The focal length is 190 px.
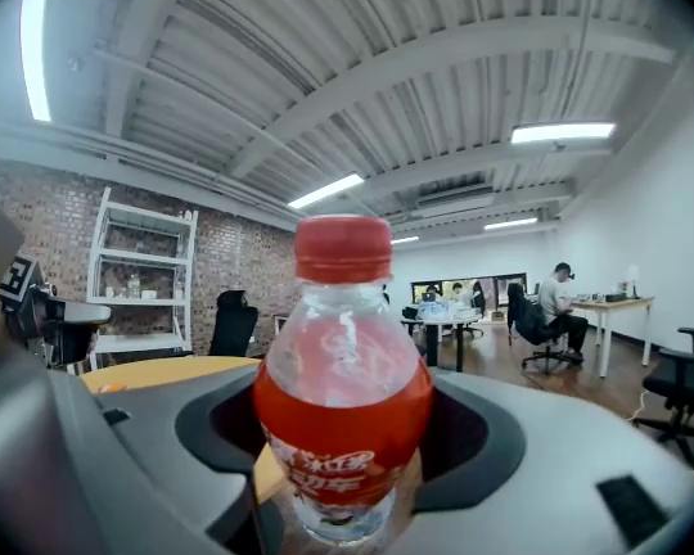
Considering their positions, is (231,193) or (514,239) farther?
(514,239)

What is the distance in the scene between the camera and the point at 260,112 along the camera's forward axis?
4.992 ft

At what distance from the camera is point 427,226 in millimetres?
4880

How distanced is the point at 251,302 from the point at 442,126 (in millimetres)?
3580

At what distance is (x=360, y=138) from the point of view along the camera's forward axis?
203.9cm

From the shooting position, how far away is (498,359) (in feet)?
7.472

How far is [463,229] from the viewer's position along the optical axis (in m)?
4.408

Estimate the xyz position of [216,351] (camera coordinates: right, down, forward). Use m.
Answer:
(-1.007, 0.583, 1.295)

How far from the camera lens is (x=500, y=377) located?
1.779 m

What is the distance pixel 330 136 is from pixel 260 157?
0.873 m

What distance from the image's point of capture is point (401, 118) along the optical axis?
1724 millimetres

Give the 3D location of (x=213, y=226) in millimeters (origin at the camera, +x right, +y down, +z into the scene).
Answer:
(-1904, -718, 2406)

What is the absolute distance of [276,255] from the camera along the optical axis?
3410mm

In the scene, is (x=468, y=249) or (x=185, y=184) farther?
(x=468, y=249)

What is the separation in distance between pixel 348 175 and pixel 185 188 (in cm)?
221.0

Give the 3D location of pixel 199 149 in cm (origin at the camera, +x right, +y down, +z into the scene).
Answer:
(-189.0, -163.6, 184.6)

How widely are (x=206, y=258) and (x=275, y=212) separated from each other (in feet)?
4.631

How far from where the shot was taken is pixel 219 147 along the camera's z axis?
189.9 centimetres

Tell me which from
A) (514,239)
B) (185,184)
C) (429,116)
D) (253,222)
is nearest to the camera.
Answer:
(429,116)

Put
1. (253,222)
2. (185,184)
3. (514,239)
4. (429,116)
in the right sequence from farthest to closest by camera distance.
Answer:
(514,239) > (253,222) > (185,184) > (429,116)

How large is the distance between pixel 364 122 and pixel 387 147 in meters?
0.534

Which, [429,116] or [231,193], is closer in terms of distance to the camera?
[429,116]

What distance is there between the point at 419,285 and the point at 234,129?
5.259 metres
